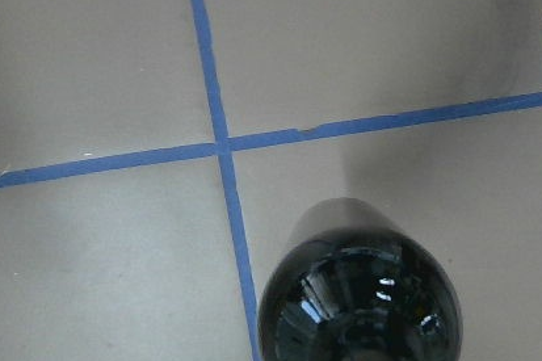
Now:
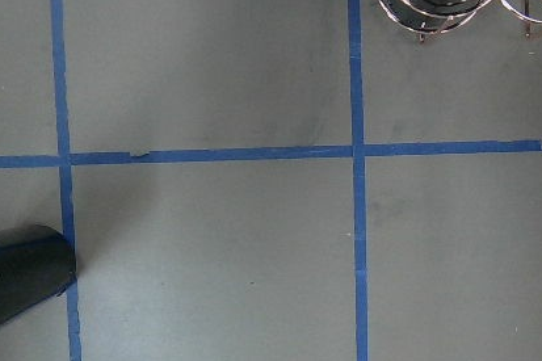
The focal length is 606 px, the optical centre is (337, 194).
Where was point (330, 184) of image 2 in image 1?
[529, 139]
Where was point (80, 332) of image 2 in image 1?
hidden
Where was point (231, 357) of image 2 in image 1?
hidden
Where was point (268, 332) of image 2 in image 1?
[471, 313]
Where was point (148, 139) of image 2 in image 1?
[317, 112]
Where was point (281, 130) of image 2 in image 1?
[469, 83]
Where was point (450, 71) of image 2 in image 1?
out of view
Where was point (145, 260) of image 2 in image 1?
hidden
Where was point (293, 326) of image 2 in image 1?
[498, 303]
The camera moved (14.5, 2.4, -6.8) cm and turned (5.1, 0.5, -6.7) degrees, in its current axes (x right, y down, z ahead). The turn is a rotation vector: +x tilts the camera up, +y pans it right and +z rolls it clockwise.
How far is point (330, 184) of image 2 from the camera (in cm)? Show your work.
In image 1: (529, 139)
Lens distortion: small
Without the rotation = (529, 139) rotated by (-5.1, -0.5, 6.7) degrees = (525, 215)
Shift in x = 525 - 330 = 195 px
Pixels from centre = 525 - 337 = 188 px
Depth = (focal length * move right - pixels from centre * move ahead) / shift = (606 * 14.5 - 188 * (-6.8)) / 195 = (8787 - (-1278.4)) / 195 = 10065.4 / 195 = 51.6 cm
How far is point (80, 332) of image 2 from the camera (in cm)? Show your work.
In image 1: hidden, so can't triangulate
Depth: about 52.0 cm
